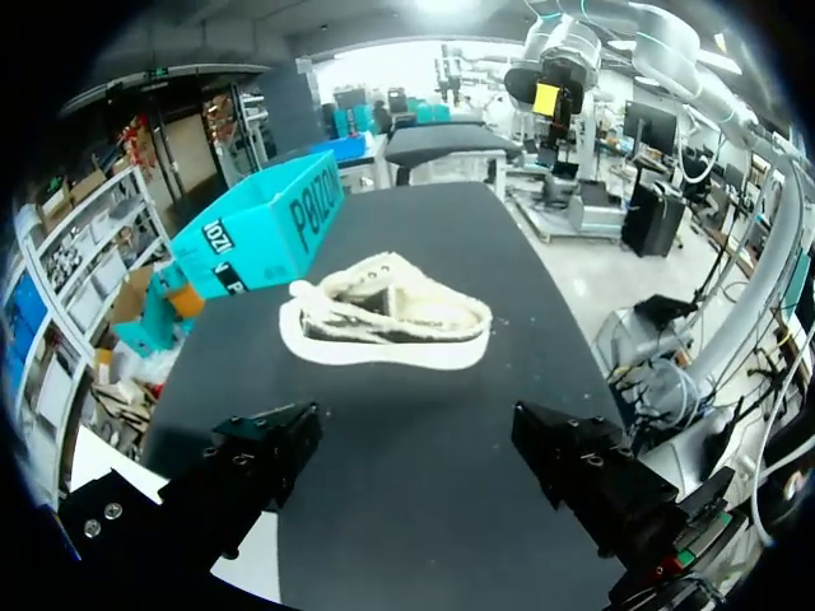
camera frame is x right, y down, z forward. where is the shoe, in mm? [-53, 16, 291]
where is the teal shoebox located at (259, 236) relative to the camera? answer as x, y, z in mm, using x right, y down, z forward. [-255, -126, 377]
